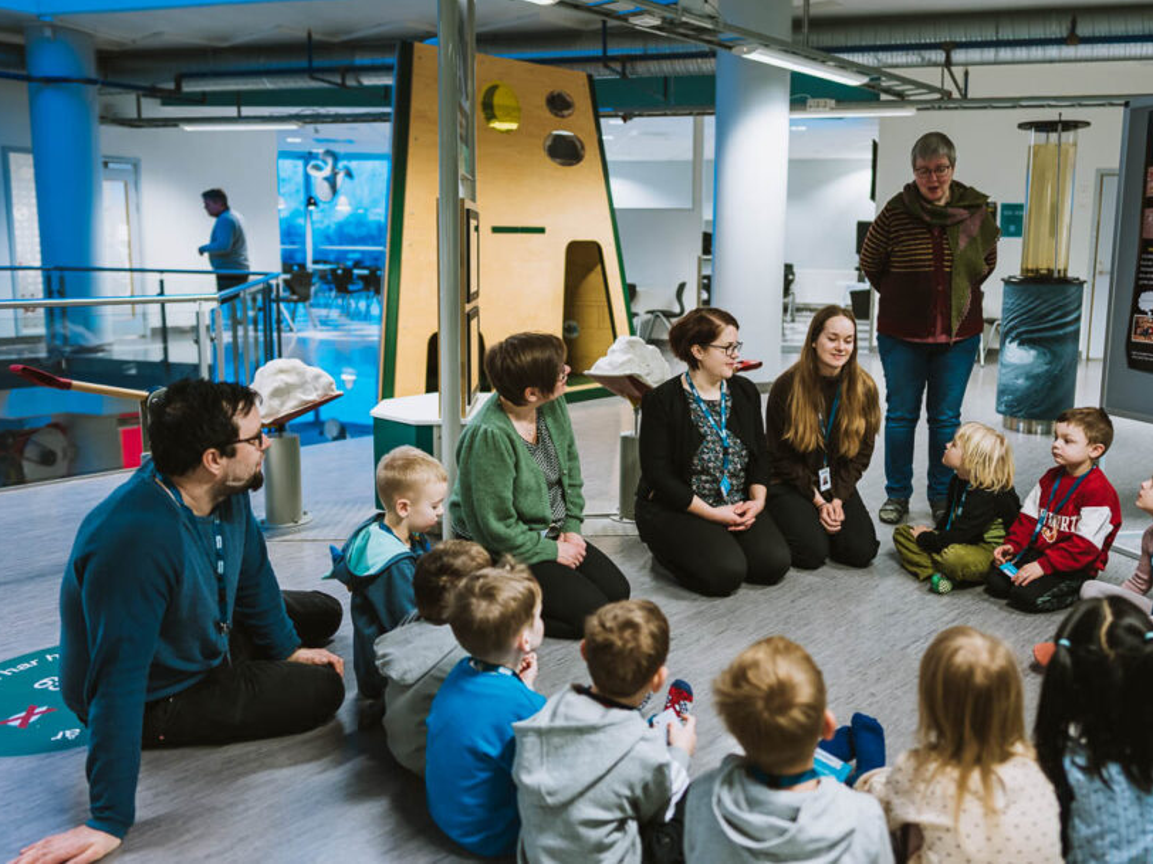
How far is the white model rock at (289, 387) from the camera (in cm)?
424.6
